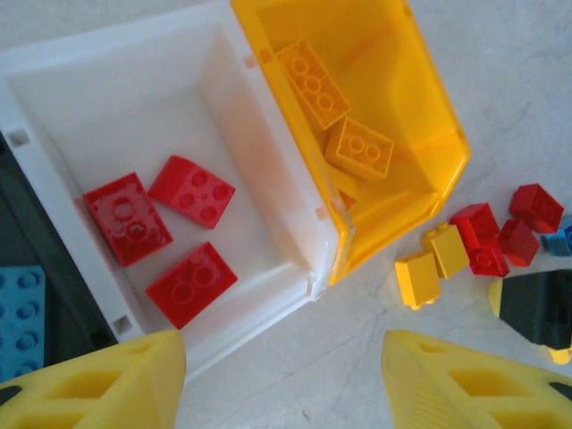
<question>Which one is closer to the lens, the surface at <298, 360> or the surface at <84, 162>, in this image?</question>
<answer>surface at <84, 162></answer>
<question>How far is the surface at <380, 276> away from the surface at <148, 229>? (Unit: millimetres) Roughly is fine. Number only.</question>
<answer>191</answer>
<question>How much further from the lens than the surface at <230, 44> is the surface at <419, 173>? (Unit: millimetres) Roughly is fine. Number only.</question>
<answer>93</answer>
